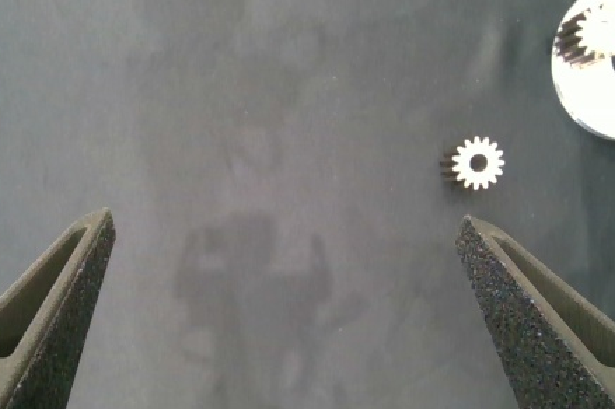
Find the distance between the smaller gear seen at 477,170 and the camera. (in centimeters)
37.5 cm.

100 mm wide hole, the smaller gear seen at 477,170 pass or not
Yep.

